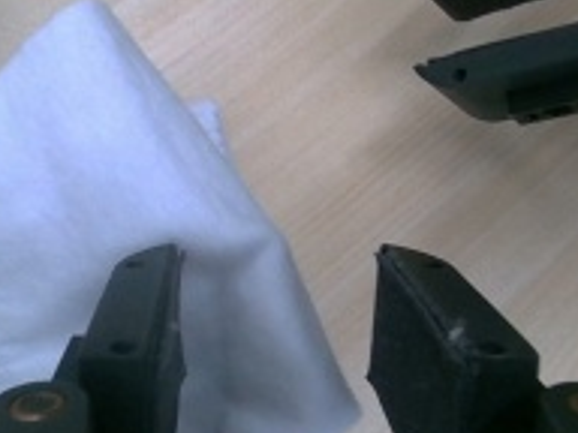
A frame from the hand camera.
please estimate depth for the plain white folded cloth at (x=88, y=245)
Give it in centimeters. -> Close to 8.7 cm.
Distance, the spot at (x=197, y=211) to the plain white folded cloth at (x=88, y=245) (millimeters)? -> Close to 16 mm.
